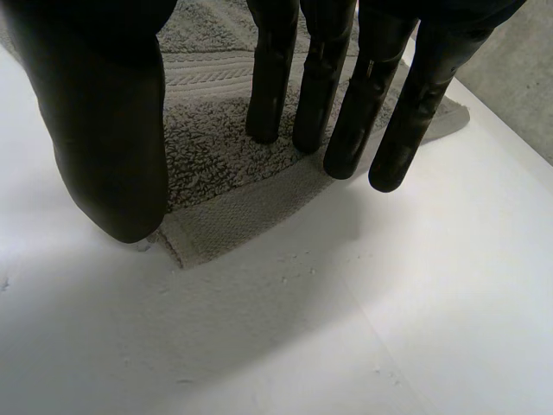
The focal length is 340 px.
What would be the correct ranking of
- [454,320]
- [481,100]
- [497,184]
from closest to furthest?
1. [454,320]
2. [497,184]
3. [481,100]

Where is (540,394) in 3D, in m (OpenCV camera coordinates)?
(0.199, 0.142, 0.252)

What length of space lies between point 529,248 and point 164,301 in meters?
0.349

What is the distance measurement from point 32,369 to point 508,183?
1.543ft

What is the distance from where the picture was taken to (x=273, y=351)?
0.693 ft

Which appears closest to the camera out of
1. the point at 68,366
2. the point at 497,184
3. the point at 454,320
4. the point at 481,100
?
the point at 68,366

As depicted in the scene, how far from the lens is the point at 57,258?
20.5 cm

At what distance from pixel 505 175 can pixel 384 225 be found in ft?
0.718

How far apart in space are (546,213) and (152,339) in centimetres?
43.8

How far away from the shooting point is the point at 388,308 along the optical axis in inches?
9.83

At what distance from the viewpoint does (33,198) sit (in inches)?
8.75

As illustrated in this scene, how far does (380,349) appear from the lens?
232 millimetres

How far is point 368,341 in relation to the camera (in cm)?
23.2

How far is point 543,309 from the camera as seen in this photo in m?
0.299

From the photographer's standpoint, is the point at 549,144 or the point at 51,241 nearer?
the point at 51,241

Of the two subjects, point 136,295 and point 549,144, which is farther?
point 549,144

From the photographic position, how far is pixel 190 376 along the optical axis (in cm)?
19.2

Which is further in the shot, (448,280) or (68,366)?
(448,280)

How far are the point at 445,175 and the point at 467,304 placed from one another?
14.4 centimetres

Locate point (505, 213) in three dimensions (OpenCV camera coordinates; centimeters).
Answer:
(24.6, 0.9, 35.9)

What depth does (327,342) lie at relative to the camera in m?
0.224

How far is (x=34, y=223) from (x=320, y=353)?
0.200m

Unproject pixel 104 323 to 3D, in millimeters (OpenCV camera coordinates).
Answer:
(-97, 69, 195)
